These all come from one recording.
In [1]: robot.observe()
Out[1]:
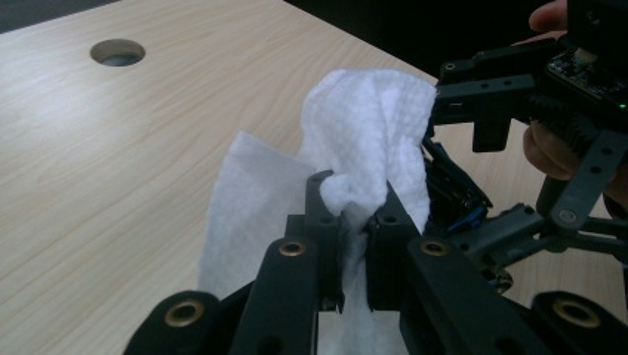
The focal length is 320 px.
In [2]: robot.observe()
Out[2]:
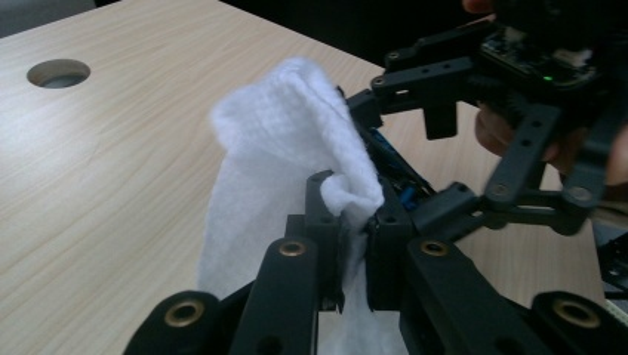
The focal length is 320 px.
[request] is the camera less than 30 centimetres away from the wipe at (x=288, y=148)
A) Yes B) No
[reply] A)
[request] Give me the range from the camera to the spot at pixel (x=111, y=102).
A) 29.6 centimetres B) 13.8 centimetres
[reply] A)
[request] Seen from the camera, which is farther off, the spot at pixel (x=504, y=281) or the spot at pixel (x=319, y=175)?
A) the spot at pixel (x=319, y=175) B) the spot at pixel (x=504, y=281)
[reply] B)
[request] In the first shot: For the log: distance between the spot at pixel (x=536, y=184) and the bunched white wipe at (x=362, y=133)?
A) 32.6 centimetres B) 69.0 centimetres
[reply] A)
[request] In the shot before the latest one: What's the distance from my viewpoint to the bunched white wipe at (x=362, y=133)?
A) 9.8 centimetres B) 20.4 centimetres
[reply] A)
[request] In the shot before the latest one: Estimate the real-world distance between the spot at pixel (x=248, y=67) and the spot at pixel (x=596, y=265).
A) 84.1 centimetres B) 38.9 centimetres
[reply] B)
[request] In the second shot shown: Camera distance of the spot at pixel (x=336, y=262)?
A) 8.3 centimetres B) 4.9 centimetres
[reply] A)
